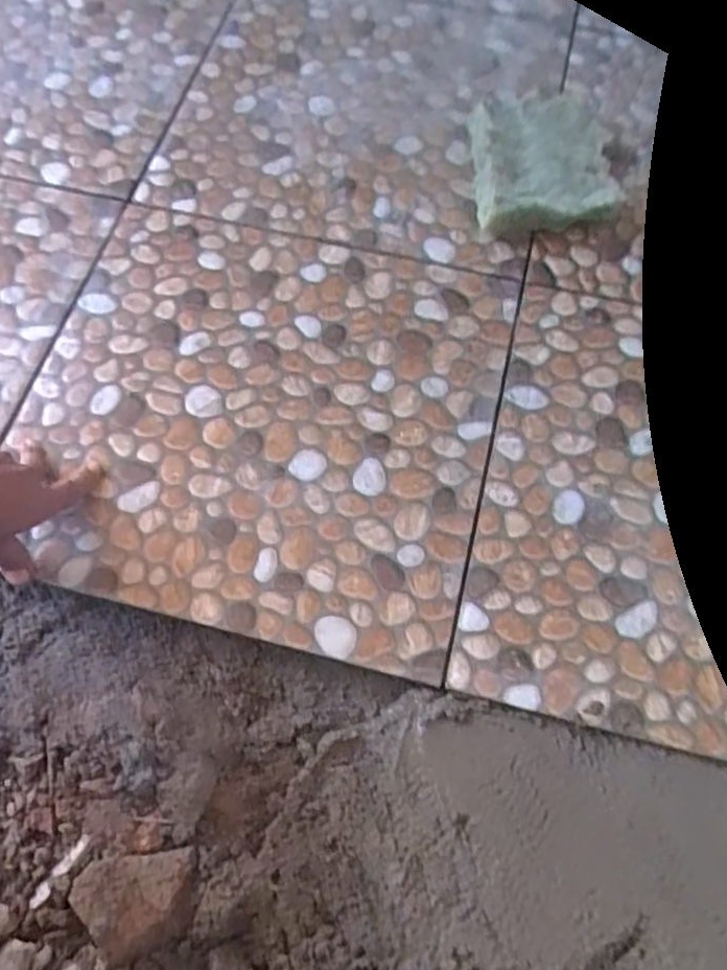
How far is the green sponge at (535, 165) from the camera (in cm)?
67.6
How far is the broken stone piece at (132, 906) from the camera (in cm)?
46.6
